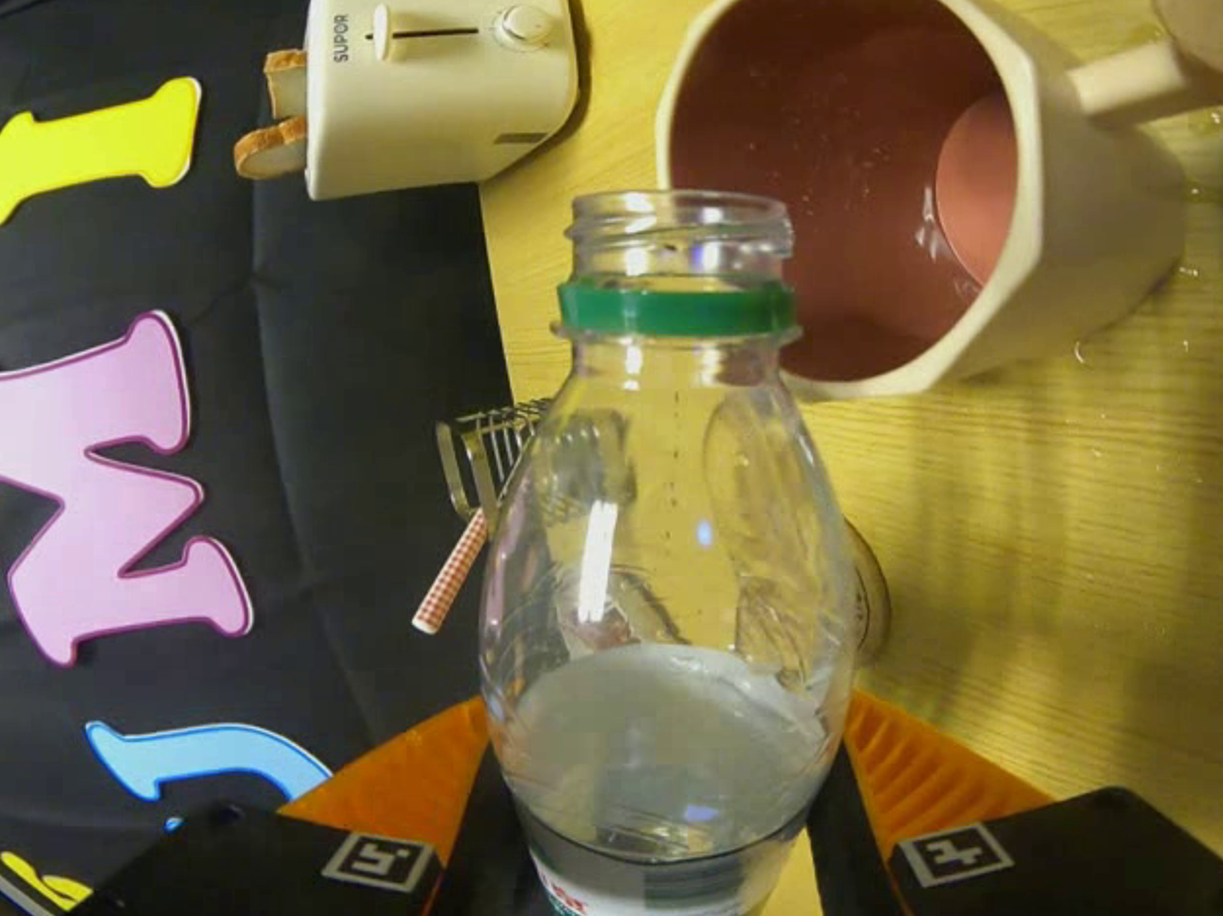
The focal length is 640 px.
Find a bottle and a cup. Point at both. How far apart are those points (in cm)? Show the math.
Bottle: at (667, 581), depth ≈ 8.3 cm
Cup: at (901, 168), depth ≈ 16.7 cm
Difference in the image plane ≈ 13.2 cm
Depth difference = 16.7 - 8.3 = 8.4 cm
Distance = √(difference in the image plane² + depth difference²) = √(13.2² + 8.4²) = 15.6 cm
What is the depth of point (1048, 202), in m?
0.080
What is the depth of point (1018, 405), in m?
0.184
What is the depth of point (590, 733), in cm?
8.5
